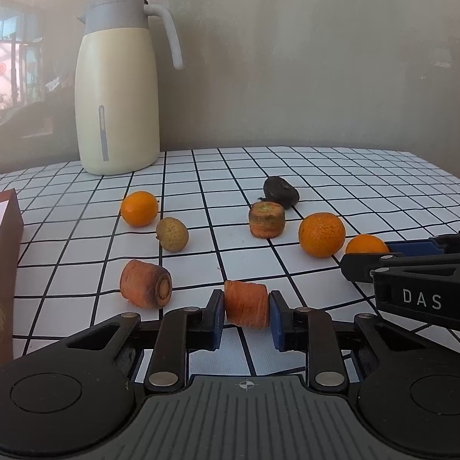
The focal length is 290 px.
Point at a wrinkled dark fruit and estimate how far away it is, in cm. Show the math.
Pixel: (279, 191)
Edge pixels: (263, 185), (299, 199)
Size in the image = sqrt((299 - 263)^2 + (199 - 185)^2) = 39 px
Actual size: about 4.2 cm
Depth = focal length * actual size / size in the image = 290 * 4.2 / 39 = 31.2 cm
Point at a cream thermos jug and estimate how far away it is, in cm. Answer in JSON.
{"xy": [117, 87], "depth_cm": 32.4}
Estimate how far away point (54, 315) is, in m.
0.158
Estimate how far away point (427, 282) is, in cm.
9.3
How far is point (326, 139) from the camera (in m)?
0.584
